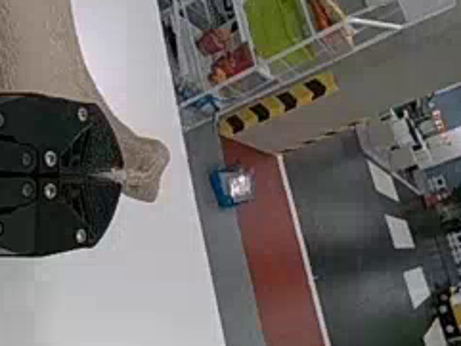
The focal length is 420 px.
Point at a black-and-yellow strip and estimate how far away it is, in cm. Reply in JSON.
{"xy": [320, 86], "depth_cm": 242.1}
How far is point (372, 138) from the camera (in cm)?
718.6
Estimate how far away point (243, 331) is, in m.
2.206
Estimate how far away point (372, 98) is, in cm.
268.7
